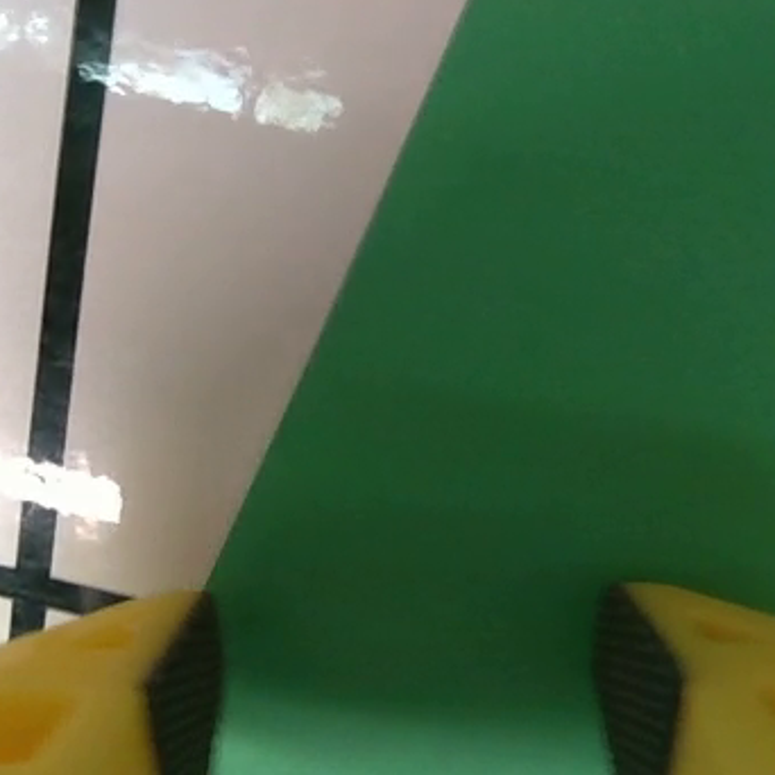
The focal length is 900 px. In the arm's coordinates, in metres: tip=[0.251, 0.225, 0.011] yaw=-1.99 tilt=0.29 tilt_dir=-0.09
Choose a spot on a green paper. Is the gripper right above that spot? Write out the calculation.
Green paper: at (726, 304)
Spot straight below the gripper: (413, 622)
Error right in the picture ~ 0.031 m
Error up in the picture ~ 0.034 m
Picture right, in the arm's axes = (cos(yaw), sin(yaw)) = (cos(-1.99), sin(-1.99)) = (-0.407, -0.913)
Picture up, in the arm's axes = (-sin(yaw), cos(yaw)) = (0.913, -0.407)
Move = error right * picture right + error up * picture up = 0.031 * (-0.407, -0.913) + 0.034 * (0.913, -0.407) = (0.018, -0.042) m
New position = tip + move = (0.251, 0.225) + (0.018, -0.042) = (0.269, 0.183) m
Distance to move = sqrt(0.018**2 + (-0.042)**2) = 0.046 m
Lined up (within 0.02 m)? 0.046 >= 0.02, so no
